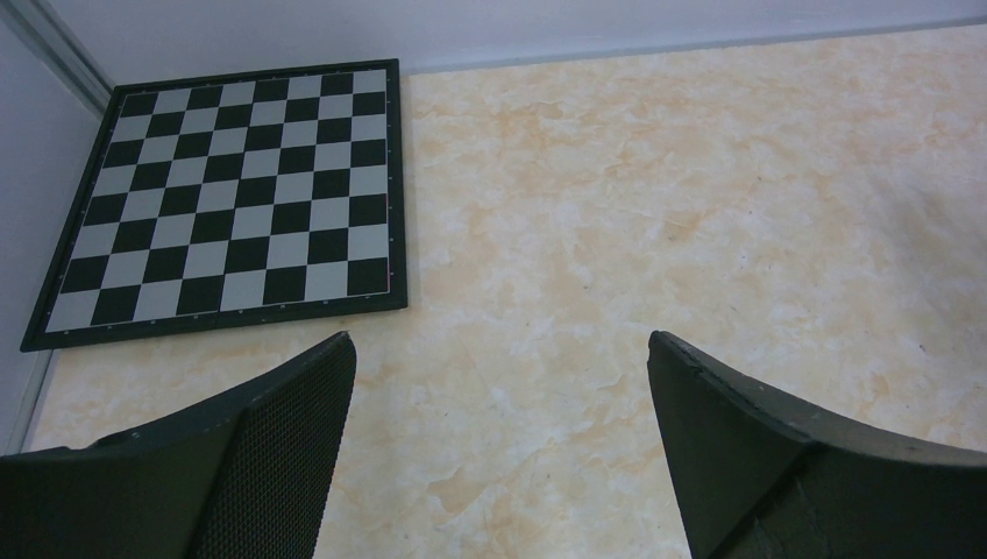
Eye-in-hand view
Q1. 16 centimetres wide hole, the checkerboard pass or not
A1. no

Q2. Tell me the distance from the viewpoint to the checkerboard. In cm, please. Tell me briefly.
A2. Roughly 46.0 centimetres from the viewpoint.

